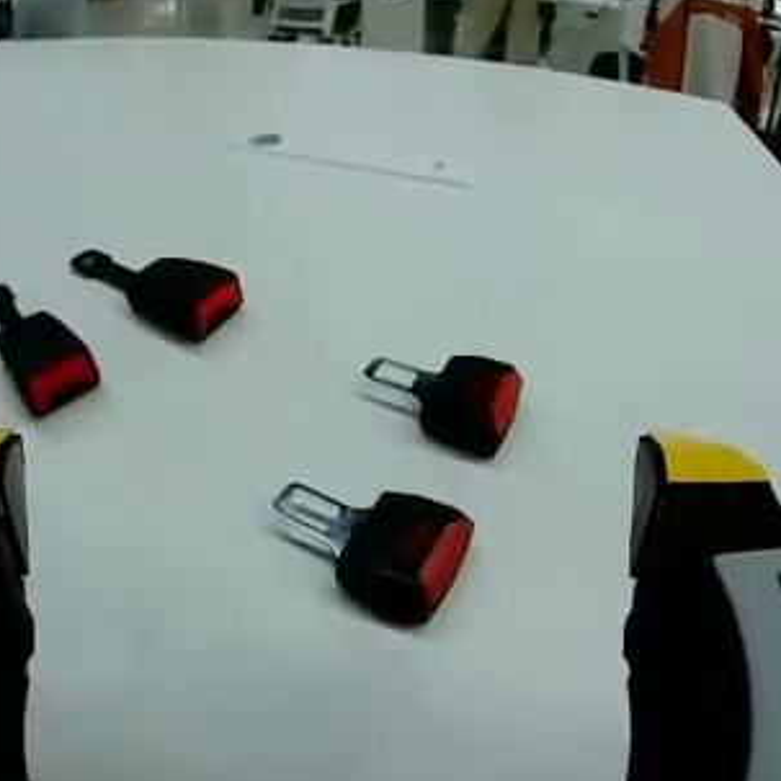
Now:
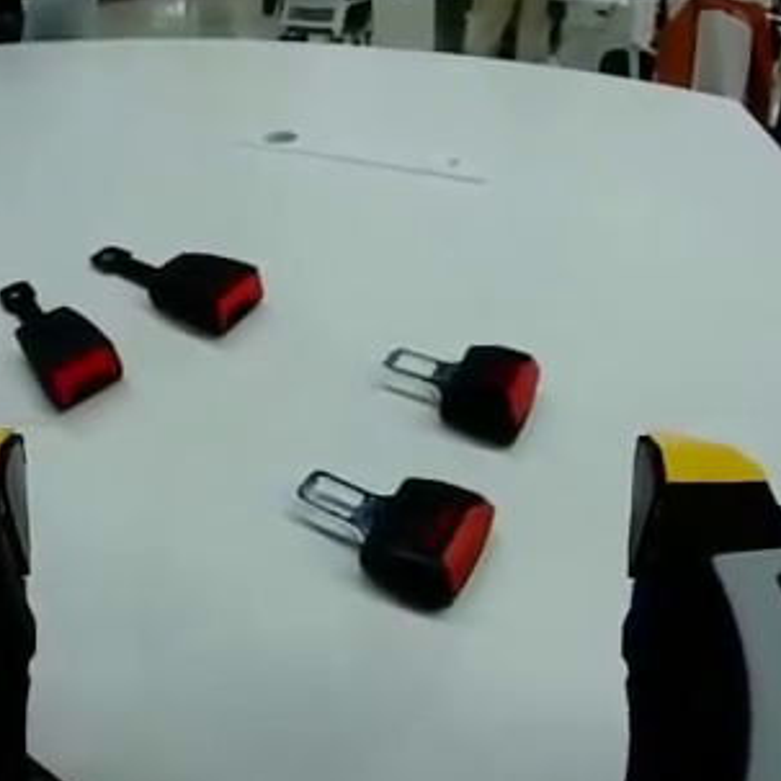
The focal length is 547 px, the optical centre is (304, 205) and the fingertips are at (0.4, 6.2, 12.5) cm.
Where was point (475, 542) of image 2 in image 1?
[453, 558]
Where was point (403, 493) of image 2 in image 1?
[380, 507]
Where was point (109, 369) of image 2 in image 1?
[86, 376]
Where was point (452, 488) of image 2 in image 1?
[430, 503]
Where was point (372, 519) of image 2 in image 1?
[349, 533]
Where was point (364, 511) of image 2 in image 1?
[341, 524]
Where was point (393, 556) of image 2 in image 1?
[372, 573]
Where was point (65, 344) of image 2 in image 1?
[43, 349]
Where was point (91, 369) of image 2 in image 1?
[68, 376]
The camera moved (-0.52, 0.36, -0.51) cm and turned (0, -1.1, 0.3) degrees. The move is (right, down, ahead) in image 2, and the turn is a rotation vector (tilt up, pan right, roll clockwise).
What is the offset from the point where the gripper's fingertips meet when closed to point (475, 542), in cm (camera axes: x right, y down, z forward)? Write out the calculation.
Same point in image 1: (453, 558)
Lens distortion: too large to triangulate
Depth by eye ~ 18.7 cm
Right of the camera ~ 7.1 cm
Down from the camera ~ 14.0 cm
From the fingertips = (right, down, depth) - fingertips = (7.1, 14.0, 18.7) - (0.4, 6.2, 12.5) = (6.7, 7.8, 6.2) cm
Would the fingertips close on that exact spot? no
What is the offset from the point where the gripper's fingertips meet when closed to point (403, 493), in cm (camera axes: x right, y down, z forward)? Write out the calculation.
Same point in image 1: (380, 507)
Lens distortion: too large to triangulate
Depth by eye ~ 21.4 cm
Right of the camera ~ 4.3 cm
Down from the camera ~ 12.7 cm
From the fingertips = (right, down, depth) - fingertips = (4.3, 12.7, 21.4) - (0.4, 6.2, 12.5) = (3.9, 6.5, 8.9) cm
Would the fingertips close on that exact spot? no
